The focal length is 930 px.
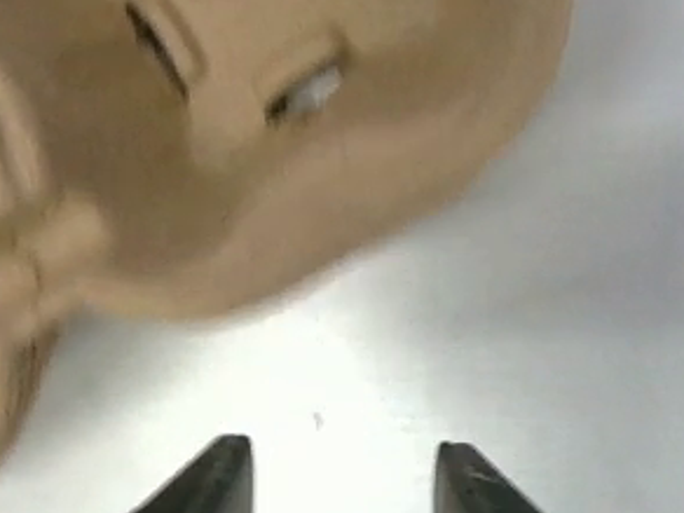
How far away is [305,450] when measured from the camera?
21.1cm

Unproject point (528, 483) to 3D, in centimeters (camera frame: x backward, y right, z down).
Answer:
(-20.4, 4.2, 5.1)

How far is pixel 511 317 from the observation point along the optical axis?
19.7 centimetres

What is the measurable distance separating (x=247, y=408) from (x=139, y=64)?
0.08m

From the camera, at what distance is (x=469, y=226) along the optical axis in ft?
0.64

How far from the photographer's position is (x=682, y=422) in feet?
0.64

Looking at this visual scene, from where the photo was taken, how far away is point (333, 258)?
0.15 metres

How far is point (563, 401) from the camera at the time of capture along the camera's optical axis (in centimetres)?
19.9

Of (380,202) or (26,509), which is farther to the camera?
(26,509)

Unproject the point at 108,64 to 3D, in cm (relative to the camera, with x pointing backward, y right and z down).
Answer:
(-17.2, -4.2, -3.5)

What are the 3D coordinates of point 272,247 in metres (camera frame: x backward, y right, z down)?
(-0.150, -0.011, -0.001)

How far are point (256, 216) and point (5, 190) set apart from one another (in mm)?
43

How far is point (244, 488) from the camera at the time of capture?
5.47 inches

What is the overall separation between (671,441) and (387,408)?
62 millimetres

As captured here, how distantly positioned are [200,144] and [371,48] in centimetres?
3.6

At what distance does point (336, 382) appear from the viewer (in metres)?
0.21

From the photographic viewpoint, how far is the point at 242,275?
0.15 m

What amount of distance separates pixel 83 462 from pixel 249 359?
0.05m

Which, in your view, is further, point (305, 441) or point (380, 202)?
point (305, 441)

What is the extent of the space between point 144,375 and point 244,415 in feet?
0.08
